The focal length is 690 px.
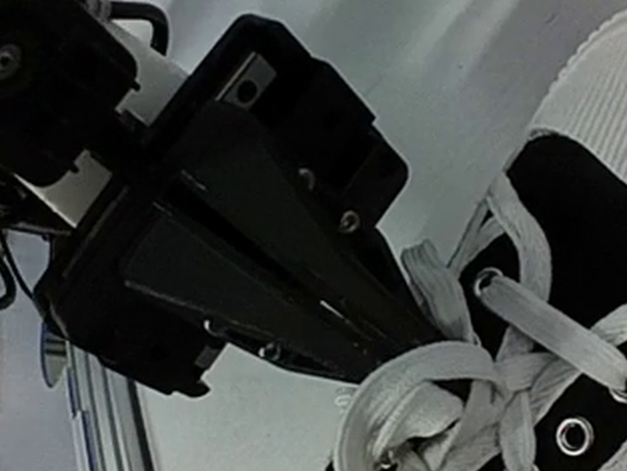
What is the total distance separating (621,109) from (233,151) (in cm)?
8.9

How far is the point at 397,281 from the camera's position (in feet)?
0.558

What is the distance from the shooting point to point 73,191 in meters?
0.180

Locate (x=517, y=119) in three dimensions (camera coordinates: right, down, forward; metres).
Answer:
(0.066, -0.038, 0.216)

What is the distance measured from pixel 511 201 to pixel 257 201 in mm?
59

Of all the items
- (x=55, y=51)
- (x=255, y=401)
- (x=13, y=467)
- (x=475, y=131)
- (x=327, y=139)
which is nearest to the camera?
(x=55, y=51)

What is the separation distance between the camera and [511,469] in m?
0.136

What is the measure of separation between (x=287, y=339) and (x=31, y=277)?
0.633 meters

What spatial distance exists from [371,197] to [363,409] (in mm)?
86

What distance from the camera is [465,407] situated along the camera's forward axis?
5.27 inches

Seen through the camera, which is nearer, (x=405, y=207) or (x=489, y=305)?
(x=489, y=305)

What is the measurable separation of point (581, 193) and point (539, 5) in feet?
0.322

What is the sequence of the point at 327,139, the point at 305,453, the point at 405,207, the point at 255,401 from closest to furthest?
the point at 327,139
the point at 405,207
the point at 305,453
the point at 255,401

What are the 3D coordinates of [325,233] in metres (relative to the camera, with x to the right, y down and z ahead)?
(0.003, 0.000, 0.148)

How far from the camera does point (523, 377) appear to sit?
5.57 inches

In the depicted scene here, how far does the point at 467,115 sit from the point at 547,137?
0.081 meters

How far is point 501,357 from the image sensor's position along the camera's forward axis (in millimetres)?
146

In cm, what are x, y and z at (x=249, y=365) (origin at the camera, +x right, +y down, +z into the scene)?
(-3.1, 6.2, 32.6)

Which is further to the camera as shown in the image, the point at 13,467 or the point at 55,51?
the point at 13,467

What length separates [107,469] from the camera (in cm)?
43.0

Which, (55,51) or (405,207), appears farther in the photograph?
(405,207)

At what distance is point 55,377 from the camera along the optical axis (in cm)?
56.3

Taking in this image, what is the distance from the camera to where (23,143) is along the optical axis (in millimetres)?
130
